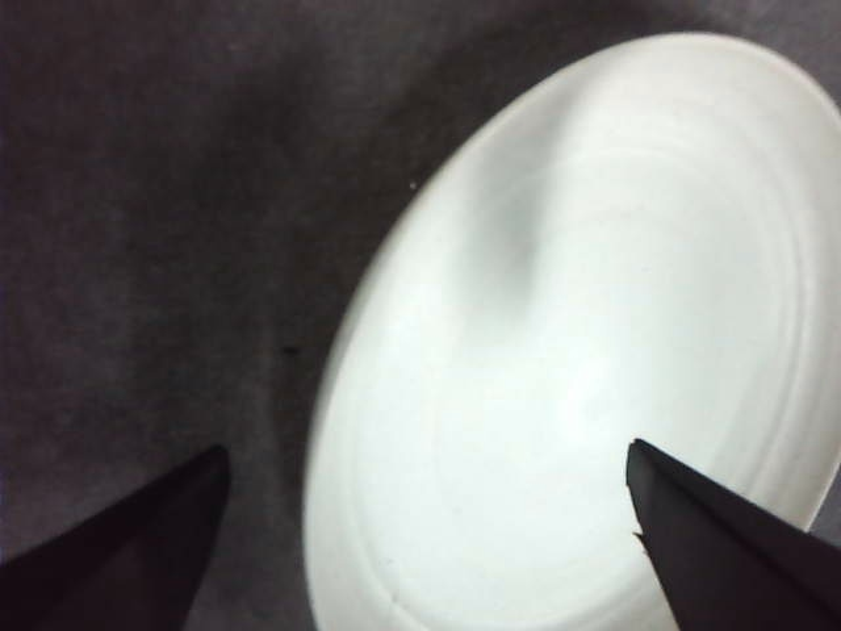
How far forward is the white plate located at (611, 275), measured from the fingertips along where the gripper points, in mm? Moving straight along its axis, the tool tip reaches the level of the white plate located at (611, 275) after 63 millimeters.
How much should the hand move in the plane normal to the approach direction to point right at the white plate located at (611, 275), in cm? To center the white plate located at (611, 275) on the tool axis, the gripper moves 5.2 centimeters to the right and 2.1 centimeters up.
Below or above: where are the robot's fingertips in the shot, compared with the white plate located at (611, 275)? In the shot, the robot's fingertips are below the white plate located at (611, 275).
